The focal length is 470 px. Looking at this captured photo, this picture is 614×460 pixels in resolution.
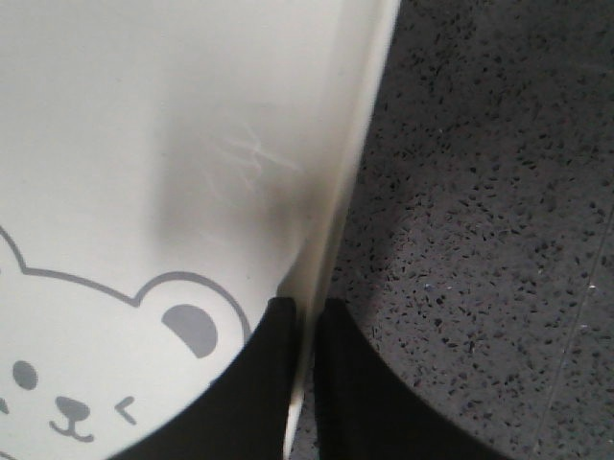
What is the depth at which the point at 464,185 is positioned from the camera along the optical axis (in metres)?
0.183

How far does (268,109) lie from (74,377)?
108 mm

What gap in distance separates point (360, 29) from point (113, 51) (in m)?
0.062

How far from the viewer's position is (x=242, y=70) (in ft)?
0.388

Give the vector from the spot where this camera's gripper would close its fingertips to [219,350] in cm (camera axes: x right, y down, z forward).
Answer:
(-2.6, 1.2, 2.3)

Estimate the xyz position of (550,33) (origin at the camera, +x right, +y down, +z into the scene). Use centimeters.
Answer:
(9.0, -6.6, 17.6)

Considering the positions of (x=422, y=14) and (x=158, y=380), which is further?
(x=422, y=14)

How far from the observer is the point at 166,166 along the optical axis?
17.1 centimetres

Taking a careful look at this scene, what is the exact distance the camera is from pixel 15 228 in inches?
6.31

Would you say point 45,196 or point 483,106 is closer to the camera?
point 45,196

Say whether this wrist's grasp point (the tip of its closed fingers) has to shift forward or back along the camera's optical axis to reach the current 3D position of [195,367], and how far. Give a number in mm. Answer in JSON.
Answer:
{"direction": "forward", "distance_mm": 27}

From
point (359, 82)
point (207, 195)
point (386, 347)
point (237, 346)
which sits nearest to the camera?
point (359, 82)

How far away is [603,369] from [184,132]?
0.181 metres

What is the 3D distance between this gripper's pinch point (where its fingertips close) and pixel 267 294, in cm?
2.2

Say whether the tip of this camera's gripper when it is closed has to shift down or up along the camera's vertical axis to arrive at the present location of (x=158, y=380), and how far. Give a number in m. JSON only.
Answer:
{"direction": "down", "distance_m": 0.024}

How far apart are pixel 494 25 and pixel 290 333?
14.3 centimetres

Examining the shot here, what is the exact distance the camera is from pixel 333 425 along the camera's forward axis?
75 millimetres

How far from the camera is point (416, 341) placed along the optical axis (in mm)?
191

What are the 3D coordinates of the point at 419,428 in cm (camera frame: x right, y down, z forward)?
(1.6, 3.0, 6.6)

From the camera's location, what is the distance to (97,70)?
131 mm

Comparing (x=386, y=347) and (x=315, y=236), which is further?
(x=386, y=347)

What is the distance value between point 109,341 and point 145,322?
0.012 m

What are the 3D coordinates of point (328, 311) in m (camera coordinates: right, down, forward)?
(0.006, 0.022, 0.106)

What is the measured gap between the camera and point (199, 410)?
0.233ft

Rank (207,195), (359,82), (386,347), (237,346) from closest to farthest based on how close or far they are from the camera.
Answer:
(359,82)
(237,346)
(207,195)
(386,347)

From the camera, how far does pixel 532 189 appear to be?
0.182 metres

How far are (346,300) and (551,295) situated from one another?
3.09 inches
